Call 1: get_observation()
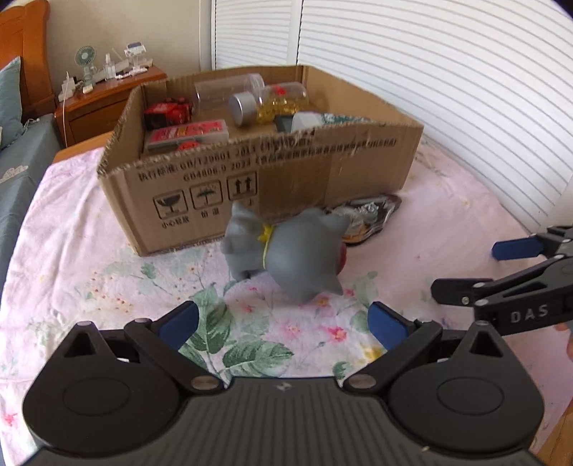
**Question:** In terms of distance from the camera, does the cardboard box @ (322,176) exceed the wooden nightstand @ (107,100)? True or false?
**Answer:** false

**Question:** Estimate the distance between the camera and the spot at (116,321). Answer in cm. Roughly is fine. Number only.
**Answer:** 15

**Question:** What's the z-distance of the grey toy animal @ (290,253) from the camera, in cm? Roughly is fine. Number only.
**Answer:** 15

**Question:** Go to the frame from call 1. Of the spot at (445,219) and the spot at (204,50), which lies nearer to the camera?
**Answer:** spot at (445,219)

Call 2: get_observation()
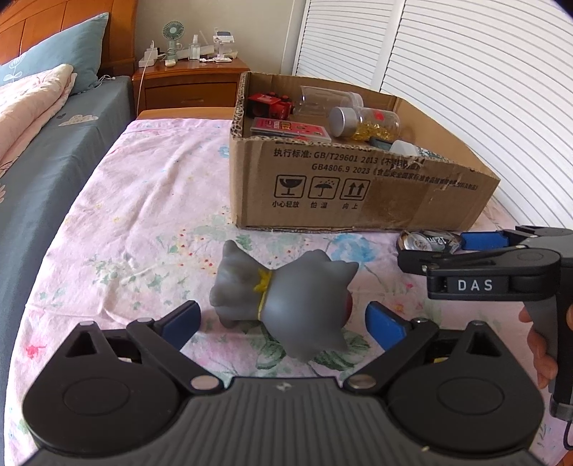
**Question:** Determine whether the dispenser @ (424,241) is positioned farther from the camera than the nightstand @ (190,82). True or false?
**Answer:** false

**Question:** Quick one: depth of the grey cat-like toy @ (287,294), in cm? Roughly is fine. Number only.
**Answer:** 12

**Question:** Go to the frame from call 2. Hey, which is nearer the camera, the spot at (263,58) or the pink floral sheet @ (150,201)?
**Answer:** pink floral sheet @ (150,201)

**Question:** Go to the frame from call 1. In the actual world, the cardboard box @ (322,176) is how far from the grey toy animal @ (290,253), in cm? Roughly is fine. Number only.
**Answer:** 7

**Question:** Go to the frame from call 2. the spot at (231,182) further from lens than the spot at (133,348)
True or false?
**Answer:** true

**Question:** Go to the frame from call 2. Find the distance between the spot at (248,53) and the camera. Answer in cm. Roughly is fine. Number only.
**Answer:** 116

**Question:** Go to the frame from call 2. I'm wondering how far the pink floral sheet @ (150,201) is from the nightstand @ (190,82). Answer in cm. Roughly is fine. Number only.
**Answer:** 90

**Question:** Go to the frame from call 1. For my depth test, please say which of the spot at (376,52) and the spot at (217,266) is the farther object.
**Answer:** spot at (376,52)

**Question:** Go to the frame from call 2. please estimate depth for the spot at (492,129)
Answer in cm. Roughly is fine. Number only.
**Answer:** 39

